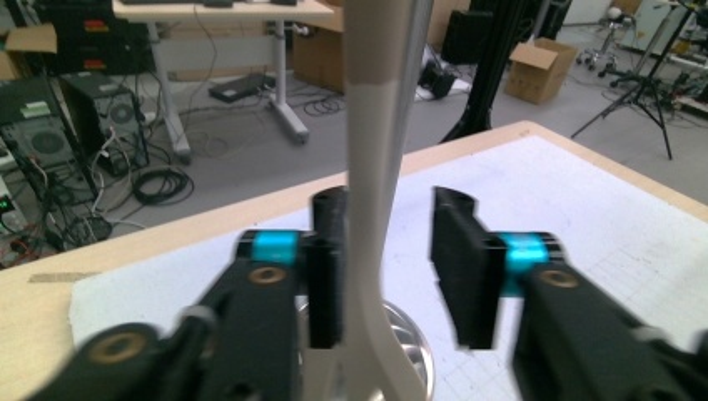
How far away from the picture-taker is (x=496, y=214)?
513 mm

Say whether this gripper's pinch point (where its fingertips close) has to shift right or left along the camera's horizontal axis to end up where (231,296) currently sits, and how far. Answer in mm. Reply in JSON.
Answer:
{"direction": "left", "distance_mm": 31}

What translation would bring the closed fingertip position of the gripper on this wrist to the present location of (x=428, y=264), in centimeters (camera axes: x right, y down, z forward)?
(7.7, 6.8, 31.1)

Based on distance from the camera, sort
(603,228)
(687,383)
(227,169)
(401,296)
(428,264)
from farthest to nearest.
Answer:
1. (227,169)
2. (603,228)
3. (428,264)
4. (401,296)
5. (687,383)

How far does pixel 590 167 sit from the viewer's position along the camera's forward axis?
2.137 ft

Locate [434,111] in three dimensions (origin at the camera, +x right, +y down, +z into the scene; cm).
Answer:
(53.8, -59.7, 242.0)

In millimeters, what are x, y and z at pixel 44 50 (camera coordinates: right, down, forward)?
(-1519, -733, 1763)

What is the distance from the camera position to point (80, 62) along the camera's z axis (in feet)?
7.08

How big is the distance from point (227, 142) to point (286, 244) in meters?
1.86

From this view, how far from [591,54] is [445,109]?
2.49 metres

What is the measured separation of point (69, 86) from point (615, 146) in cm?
290.3

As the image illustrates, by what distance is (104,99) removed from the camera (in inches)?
51.91

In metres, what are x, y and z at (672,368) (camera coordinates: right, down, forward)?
(0.046, 0.025, 0.053)

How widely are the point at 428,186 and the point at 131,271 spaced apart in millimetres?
399

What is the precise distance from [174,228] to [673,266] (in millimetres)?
633

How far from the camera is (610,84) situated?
329.8cm

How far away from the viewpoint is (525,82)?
2.69 meters

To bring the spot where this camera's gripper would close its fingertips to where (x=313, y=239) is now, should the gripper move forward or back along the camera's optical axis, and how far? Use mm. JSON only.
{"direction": "back", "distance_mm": 36}

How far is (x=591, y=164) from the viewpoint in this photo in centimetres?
66.5

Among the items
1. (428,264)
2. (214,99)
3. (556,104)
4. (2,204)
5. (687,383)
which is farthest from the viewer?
(556,104)

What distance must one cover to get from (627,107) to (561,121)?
2.662ft

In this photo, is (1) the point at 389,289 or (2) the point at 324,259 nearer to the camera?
(2) the point at 324,259

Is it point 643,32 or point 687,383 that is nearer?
point 687,383

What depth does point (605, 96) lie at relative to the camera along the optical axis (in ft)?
9.95

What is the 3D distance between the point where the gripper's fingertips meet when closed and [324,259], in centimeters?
4.3

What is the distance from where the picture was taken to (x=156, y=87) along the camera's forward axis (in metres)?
2.24

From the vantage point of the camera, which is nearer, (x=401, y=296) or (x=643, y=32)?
(x=401, y=296)
